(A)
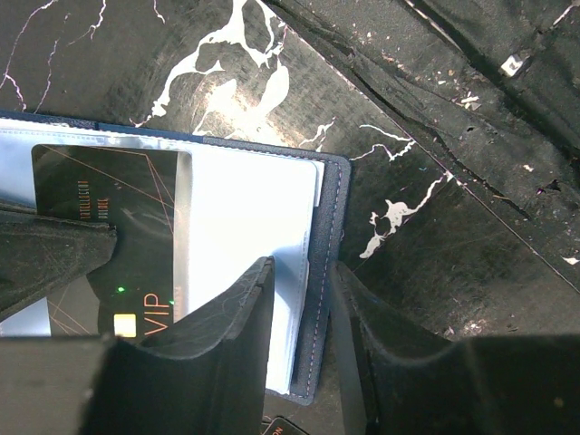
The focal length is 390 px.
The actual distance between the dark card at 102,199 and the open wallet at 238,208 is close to 2.2 in.
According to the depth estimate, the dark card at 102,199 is 6.2 in from the camera.
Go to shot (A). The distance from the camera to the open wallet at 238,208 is 6.0 in.
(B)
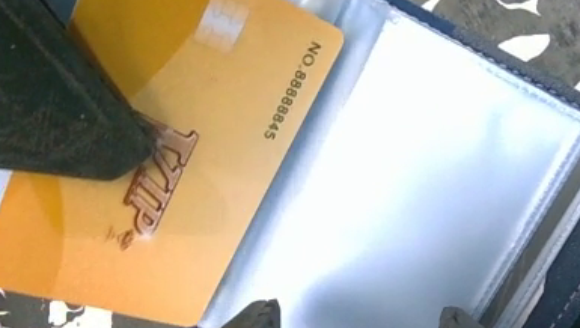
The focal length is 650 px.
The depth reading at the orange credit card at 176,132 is 5.8 in.
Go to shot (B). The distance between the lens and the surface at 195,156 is 5.9 in.
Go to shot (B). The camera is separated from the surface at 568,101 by 5.6 in.
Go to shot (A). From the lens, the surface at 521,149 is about 5.3 in away.
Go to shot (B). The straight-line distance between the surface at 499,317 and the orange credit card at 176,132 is 3.2 in.
